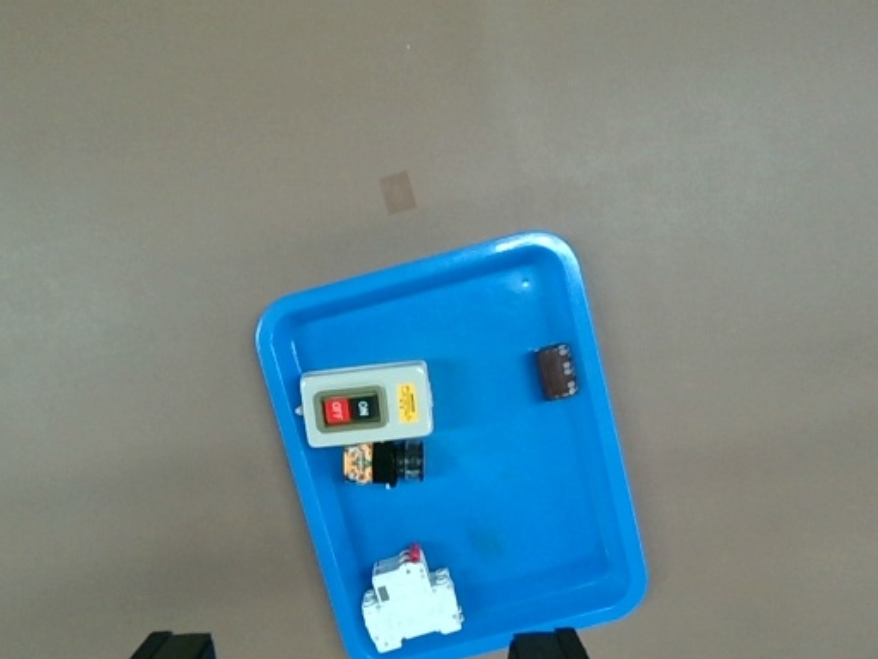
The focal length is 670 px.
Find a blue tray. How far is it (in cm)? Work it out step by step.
Position in the image: (523, 501)
Edge pixels: (407, 264), (504, 645)
Size in the image = √((504 − 407)² + (645 − 264)²) = 393 px
True size ≈ 32.7 cm
Depth = focal length × true size / size in the image = 670 × 32.7 / 393 = 55.7 cm
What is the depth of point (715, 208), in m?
0.541
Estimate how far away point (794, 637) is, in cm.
59.8
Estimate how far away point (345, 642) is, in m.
0.565
